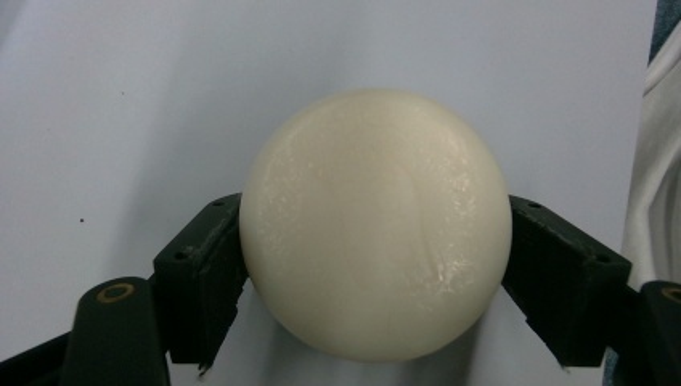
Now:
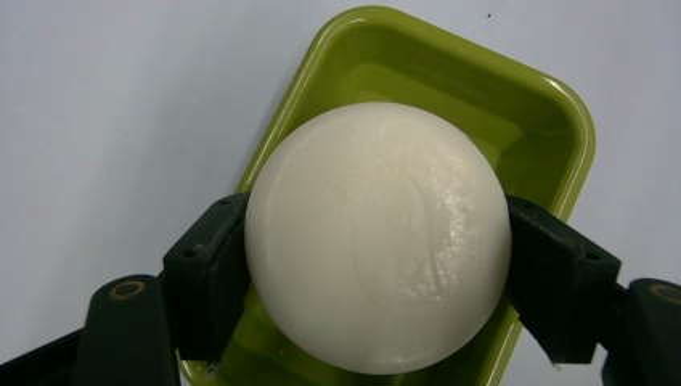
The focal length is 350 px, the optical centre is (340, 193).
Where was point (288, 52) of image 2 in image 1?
out of view
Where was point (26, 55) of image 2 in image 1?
out of view
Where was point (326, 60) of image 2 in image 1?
out of view
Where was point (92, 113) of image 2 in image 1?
out of view
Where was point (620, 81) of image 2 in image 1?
out of view
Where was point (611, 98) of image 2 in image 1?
out of view
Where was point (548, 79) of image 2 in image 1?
out of view
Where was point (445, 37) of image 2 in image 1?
out of view
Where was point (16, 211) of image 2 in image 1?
out of view
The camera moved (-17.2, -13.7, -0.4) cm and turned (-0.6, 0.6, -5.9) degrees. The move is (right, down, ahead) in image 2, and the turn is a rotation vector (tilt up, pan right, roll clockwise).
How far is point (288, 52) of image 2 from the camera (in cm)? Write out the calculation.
Same point in image 1: out of view, so can't triangulate
Estimated depth ≈ 15.0 cm
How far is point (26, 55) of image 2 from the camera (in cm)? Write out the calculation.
Same point in image 1: out of view, so can't triangulate
Estimated depth ≈ 15.3 cm
